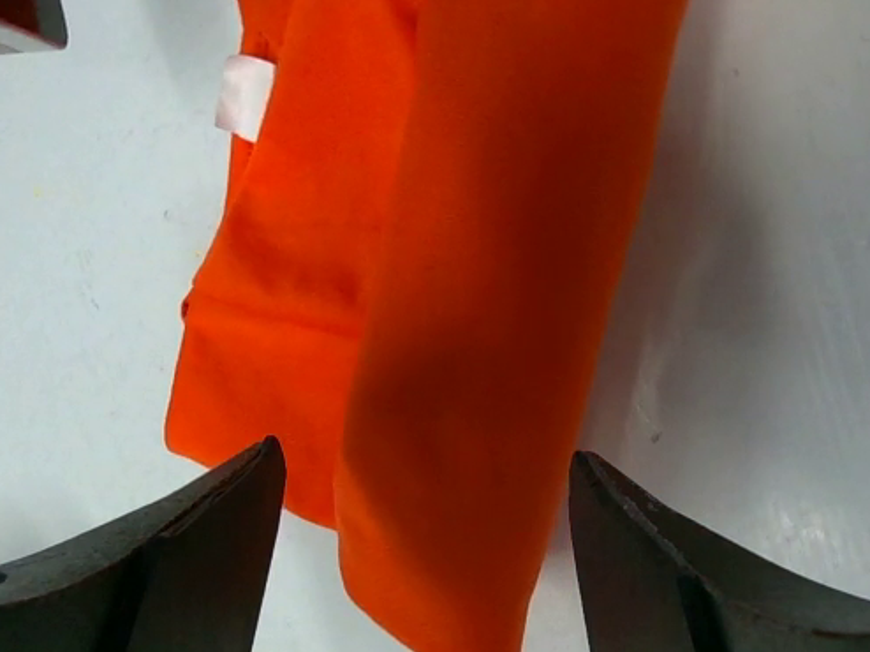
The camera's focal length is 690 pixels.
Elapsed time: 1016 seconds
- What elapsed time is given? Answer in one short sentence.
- The elapsed time given is 1016 seconds.
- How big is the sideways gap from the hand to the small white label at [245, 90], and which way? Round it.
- Left by 3 in.
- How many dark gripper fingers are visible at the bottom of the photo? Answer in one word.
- Two
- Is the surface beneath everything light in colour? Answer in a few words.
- Yes, it is pale.
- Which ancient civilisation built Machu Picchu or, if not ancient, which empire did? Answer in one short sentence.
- Machu Picchu was built by the Inca Empire.
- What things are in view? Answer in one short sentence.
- There is a folded orange cloth with a small white tag, two dark gripper fingers, and part of a dark-edged object in the top left corner, all over a pale surface.
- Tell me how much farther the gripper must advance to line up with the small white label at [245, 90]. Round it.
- Around 6 in.
